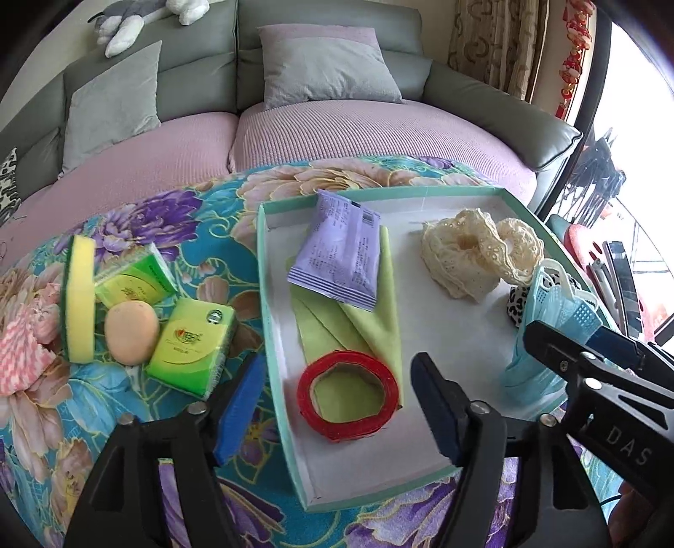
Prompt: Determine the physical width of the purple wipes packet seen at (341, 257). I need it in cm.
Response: 5.6

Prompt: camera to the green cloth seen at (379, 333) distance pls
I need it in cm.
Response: 16.1

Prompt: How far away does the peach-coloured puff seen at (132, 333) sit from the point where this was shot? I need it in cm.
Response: 14.4

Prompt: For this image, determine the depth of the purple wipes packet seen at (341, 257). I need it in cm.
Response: 18.0

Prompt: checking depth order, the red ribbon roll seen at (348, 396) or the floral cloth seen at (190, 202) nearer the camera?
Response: red ribbon roll

